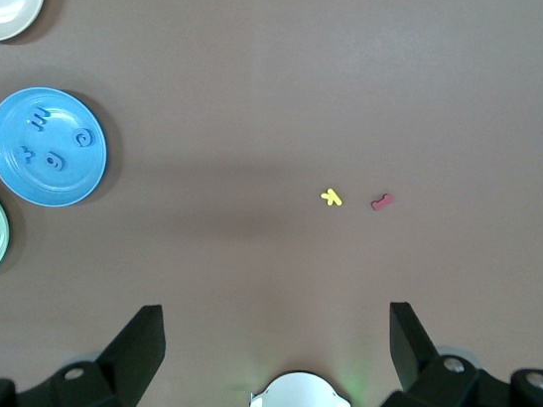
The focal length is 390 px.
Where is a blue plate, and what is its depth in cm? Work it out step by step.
Position in the image: (45, 138)
Edge pixels: (2, 102), (92, 191)
Span in the image = √((92 - 2)² + (191 - 102)²) = 127 px
Real span ≈ 19.9 cm
Distance = focal length · real span / span in the image = 390 · 19.9 / 127 = 61.1 cm
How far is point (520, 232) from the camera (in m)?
0.655
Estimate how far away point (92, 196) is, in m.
0.668
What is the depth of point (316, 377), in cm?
70.3
